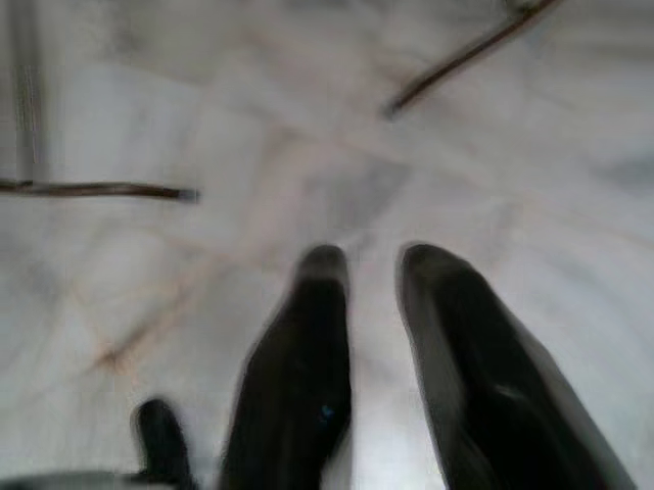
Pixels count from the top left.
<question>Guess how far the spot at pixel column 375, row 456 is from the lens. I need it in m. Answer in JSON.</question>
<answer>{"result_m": 0.585}</answer>
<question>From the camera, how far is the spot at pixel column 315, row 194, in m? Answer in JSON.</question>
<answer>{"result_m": 0.741}</answer>
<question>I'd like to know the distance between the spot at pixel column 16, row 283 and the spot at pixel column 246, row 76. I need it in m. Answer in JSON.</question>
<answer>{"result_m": 0.580}</answer>
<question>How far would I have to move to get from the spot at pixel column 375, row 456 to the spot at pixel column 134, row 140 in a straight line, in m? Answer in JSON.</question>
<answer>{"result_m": 0.702}</answer>
